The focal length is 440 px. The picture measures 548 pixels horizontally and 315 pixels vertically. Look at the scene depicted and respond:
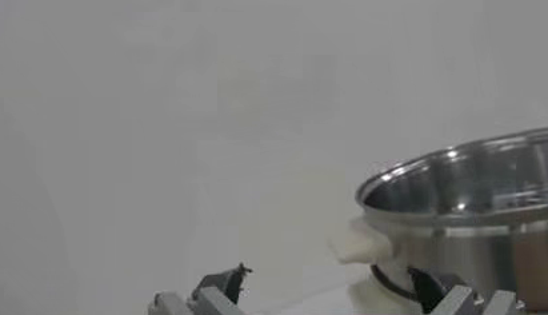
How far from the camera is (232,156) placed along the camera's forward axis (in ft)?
2.249

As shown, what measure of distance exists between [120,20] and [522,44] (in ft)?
2.233

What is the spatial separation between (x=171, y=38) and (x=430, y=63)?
16.69 inches

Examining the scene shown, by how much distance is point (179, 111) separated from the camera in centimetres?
66.8

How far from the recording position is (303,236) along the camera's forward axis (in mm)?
711

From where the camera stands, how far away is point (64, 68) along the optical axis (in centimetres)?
63.9

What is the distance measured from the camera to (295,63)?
2.287ft

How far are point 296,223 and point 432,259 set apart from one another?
405mm

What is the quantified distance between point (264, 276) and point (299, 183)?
0.525 ft

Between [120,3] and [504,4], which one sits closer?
[120,3]

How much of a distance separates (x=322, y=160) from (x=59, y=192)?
0.393 meters

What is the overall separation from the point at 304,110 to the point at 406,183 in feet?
0.853

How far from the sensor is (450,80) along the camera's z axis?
0.752 metres

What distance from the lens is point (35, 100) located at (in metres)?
0.635

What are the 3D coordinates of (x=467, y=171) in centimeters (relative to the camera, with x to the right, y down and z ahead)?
(23.0, 1.7, 50.8)

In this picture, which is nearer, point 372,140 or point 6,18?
point 6,18

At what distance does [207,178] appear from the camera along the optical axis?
0.680 meters

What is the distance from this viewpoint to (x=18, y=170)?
636 millimetres

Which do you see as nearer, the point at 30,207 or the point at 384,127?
the point at 30,207

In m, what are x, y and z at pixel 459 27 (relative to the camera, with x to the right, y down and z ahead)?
(0.322, -0.225, 0.752)

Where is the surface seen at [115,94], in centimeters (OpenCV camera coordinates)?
(-22.6, -9.0, 65.2)
